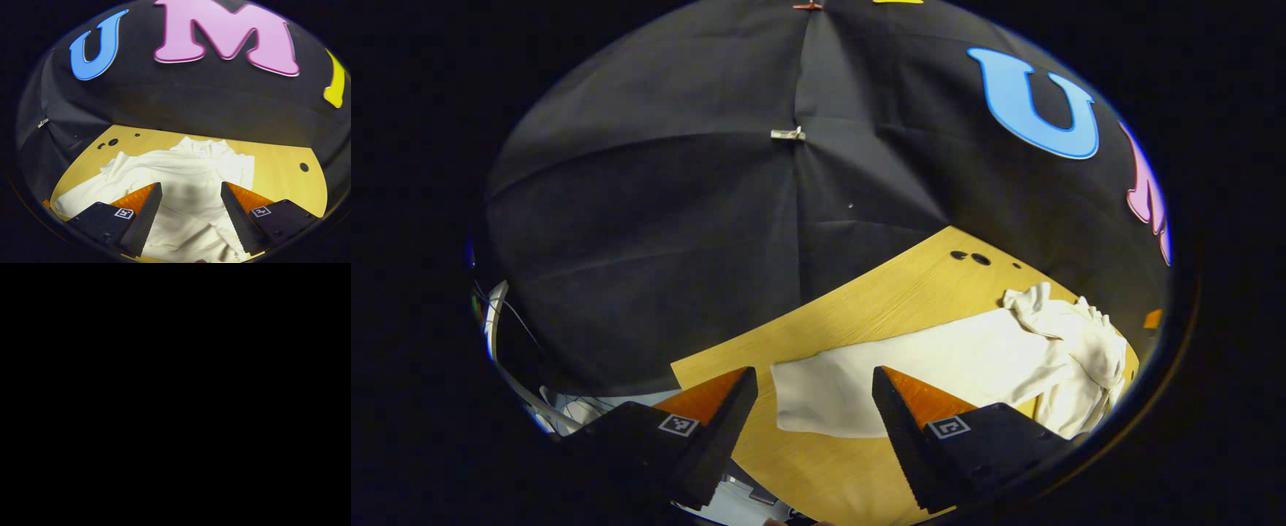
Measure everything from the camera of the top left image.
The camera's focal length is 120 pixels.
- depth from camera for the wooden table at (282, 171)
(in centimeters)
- It's roughly 26.8 cm from the lens.
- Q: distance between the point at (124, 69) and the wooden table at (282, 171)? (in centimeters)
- 66.1 cm
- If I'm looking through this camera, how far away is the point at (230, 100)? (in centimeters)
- Around 29.8 cm.
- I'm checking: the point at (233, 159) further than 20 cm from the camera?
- Yes
